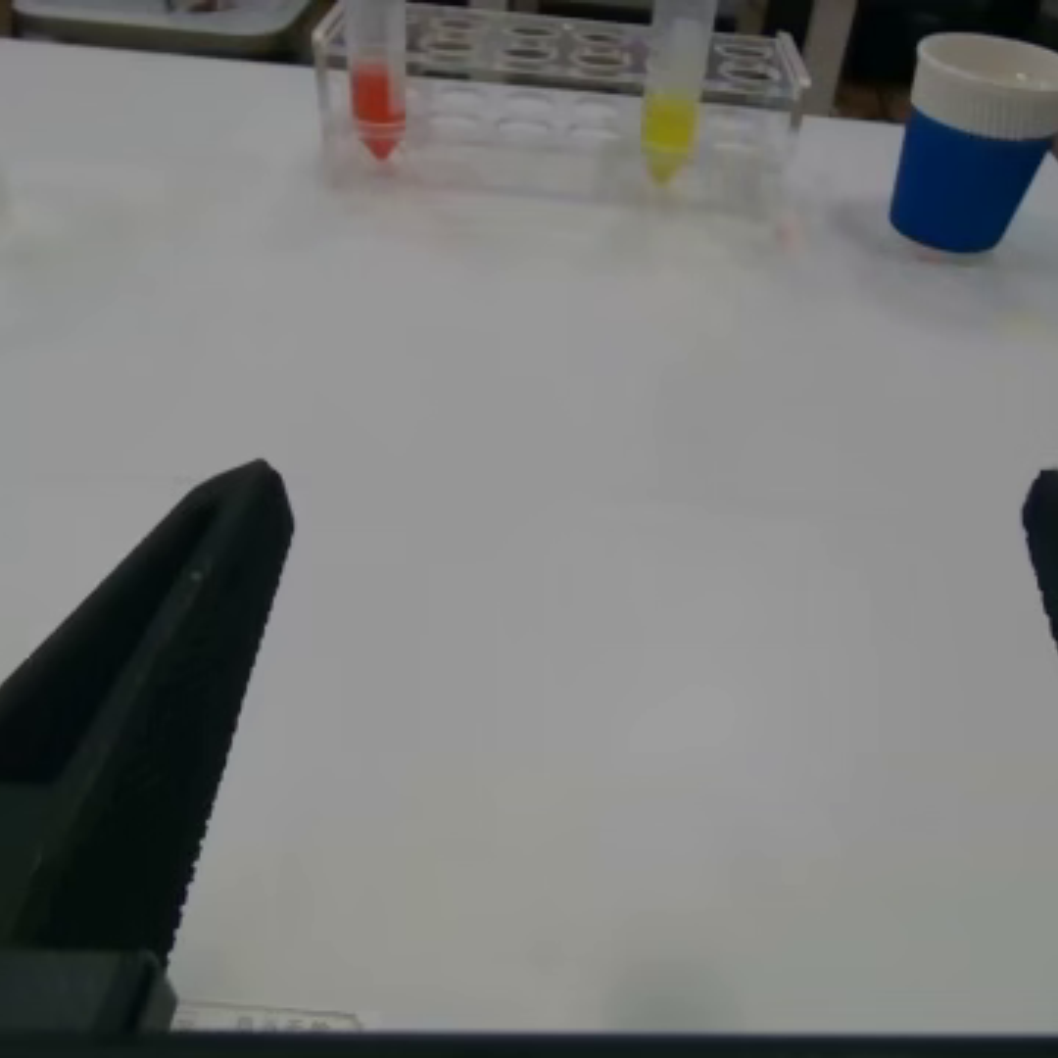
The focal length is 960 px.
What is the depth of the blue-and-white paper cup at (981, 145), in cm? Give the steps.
Physical size ≈ 6.4 cm
Edge pixels: (906, 133), (1042, 156)
Size in pixels = sqrt((1042 - 906)^2 + (156 - 133)^2) = 138 px
Distance = focal length * physical size / size in pixels = 960 * 6.4 / 138 = 44.5 cm
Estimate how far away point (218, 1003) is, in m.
0.211
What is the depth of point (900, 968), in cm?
22.9
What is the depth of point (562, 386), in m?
0.388
